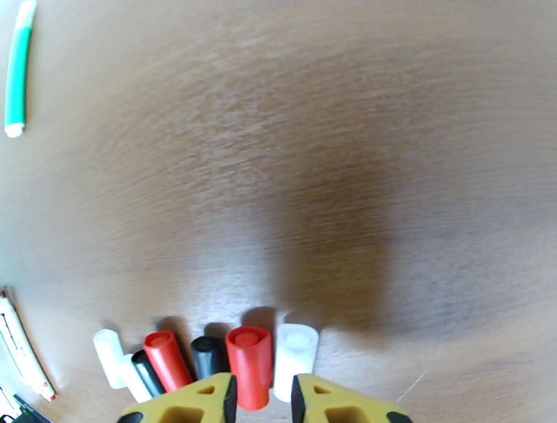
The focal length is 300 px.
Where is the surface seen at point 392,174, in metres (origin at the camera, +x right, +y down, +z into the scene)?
(0.041, -0.020, 0.093)

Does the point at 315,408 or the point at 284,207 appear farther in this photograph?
the point at 284,207

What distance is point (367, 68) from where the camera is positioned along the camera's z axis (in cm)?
8.5

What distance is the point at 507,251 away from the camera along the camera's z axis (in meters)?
0.086

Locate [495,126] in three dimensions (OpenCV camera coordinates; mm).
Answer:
(83, -39, 77)

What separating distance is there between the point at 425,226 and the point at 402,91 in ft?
0.158

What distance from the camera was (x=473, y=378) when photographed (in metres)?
0.101

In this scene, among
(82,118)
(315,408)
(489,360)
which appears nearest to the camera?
(315,408)

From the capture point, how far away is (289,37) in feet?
0.290

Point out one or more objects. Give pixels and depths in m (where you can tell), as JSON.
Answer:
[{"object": "red cap", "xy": [248, 365], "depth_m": 0.110}, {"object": "green pen", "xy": [17, 70]}, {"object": "white cap", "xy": [296, 360], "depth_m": 0.107}]

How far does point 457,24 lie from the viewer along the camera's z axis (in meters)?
0.069

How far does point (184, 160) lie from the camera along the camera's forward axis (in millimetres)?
110

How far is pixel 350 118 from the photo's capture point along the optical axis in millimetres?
92

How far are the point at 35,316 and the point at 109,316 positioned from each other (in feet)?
0.400

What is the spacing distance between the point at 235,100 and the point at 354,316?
0.093m

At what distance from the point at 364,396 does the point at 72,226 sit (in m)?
0.163

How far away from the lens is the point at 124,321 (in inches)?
5.63

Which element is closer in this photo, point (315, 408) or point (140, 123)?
point (315, 408)
